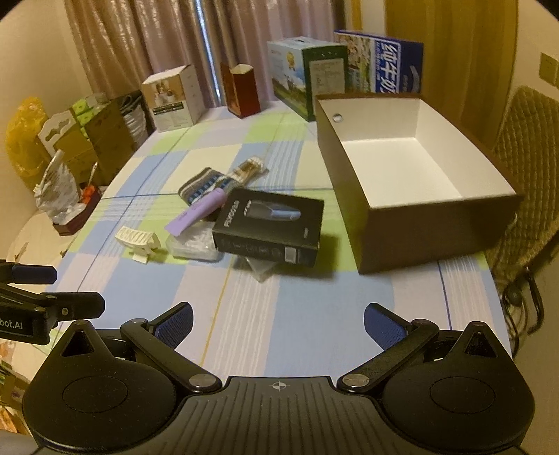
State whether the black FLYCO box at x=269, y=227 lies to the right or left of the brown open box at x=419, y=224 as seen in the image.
Left.

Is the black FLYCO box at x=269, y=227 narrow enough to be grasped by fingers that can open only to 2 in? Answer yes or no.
No.

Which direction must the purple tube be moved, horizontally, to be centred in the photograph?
Right.

